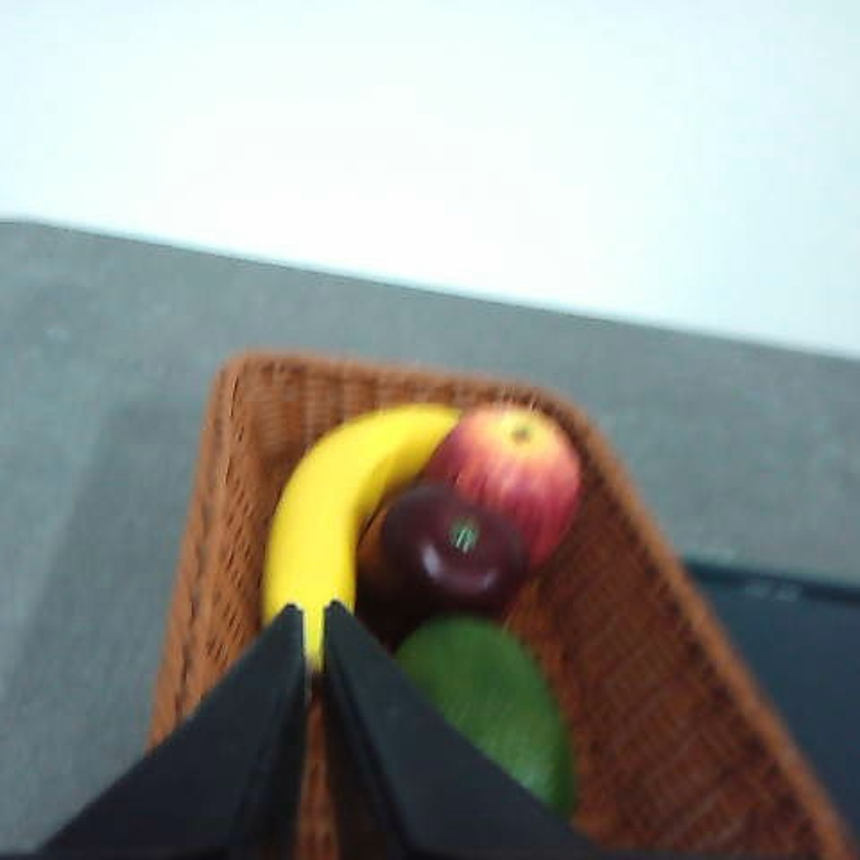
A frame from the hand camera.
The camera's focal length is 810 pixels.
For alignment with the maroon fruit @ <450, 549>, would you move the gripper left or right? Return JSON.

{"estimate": "right"}

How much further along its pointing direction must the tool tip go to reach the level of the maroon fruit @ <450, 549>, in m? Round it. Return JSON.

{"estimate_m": 0.16}

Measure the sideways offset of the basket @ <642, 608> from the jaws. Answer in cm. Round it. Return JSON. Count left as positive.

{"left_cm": -13}

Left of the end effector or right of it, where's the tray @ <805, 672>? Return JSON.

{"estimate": "right"}

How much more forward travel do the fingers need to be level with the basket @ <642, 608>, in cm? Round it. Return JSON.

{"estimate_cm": 17}

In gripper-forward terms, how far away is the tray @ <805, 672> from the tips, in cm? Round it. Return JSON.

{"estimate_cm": 21}

